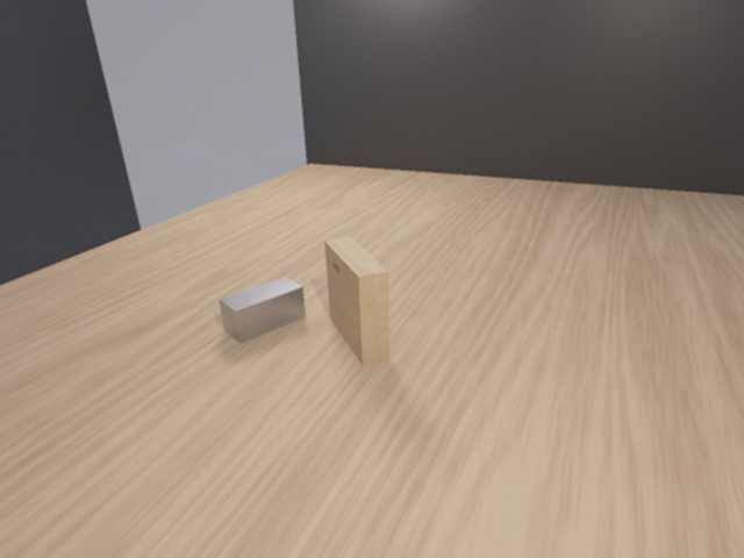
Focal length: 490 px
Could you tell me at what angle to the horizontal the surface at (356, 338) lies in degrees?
~90°

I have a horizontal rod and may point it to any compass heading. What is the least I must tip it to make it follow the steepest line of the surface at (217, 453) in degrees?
~0°

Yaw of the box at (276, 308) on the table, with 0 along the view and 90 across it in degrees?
~49°

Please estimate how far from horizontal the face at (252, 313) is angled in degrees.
~89°

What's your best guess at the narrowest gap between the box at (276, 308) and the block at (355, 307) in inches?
~1.1 inches

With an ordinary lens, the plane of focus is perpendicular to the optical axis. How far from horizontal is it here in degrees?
~65°

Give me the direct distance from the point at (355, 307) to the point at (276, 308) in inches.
~4.5 inches

